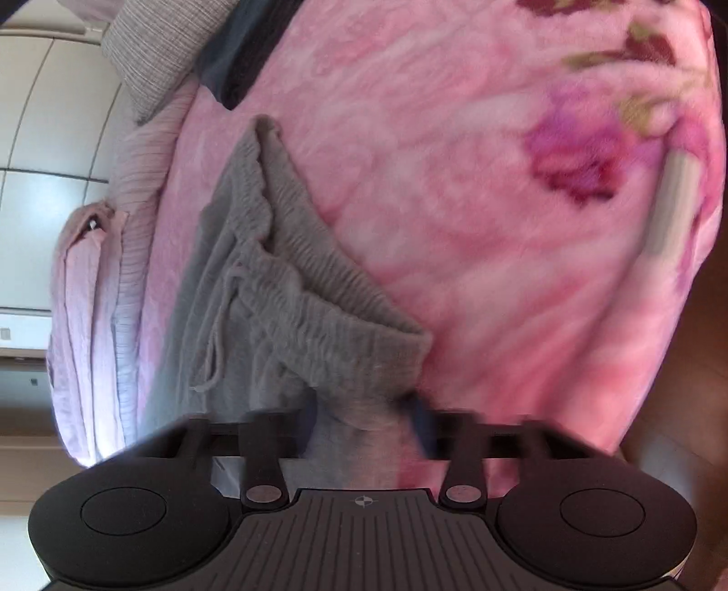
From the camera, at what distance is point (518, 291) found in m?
0.14

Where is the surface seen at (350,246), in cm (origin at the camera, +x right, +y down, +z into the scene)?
(-0.8, -4.3, 21.7)

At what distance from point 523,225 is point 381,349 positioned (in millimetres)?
87

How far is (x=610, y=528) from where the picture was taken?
3.8 cm

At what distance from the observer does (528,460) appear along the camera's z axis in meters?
0.07

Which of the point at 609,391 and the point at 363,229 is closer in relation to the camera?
the point at 609,391

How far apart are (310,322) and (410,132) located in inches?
5.09

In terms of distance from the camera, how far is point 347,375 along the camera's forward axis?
14.3cm

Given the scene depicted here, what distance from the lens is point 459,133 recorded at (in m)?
0.16

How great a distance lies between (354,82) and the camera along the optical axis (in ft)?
0.74

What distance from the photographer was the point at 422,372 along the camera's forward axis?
6.89 inches

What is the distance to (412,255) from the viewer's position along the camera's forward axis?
0.601 feet

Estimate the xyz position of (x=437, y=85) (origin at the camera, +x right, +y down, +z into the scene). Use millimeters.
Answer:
(46, -139, 171)

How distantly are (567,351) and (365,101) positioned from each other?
213mm

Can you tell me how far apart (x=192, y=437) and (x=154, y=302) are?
68.4cm

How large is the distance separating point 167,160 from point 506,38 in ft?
2.41

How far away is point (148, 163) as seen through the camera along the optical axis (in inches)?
23.11

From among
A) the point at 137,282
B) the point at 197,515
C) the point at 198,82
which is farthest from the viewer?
the point at 137,282

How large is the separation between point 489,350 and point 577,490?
0.10 m

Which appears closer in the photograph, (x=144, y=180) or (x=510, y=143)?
(x=510, y=143)

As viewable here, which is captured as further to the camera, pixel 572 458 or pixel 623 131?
pixel 623 131

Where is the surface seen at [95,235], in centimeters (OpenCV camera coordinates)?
(-57.0, -16.4, 54.4)

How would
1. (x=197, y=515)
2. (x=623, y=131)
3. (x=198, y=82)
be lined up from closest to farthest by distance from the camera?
(x=197, y=515) < (x=623, y=131) < (x=198, y=82)
